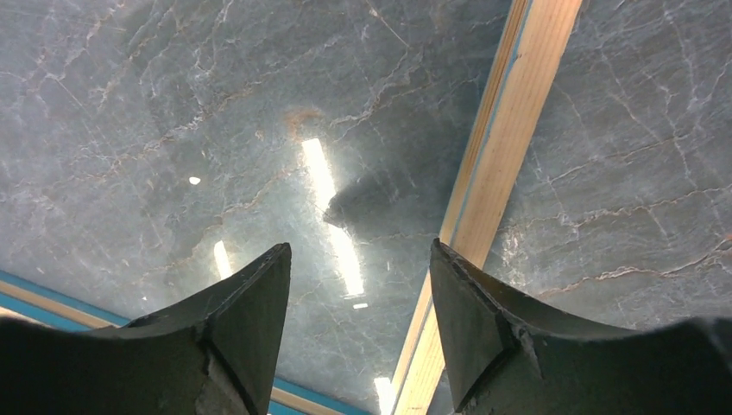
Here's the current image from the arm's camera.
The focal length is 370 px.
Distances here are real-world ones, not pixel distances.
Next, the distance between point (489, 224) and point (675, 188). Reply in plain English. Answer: The distance is about 7.1 centimetres.
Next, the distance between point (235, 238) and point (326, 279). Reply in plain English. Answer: The distance is about 5.3 centimetres.
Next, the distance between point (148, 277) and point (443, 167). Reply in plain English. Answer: The distance is about 18.2 centimetres.
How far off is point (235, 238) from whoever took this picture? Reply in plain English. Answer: Maybe 19.5 centimetres.
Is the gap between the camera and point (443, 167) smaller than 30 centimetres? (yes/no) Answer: Yes
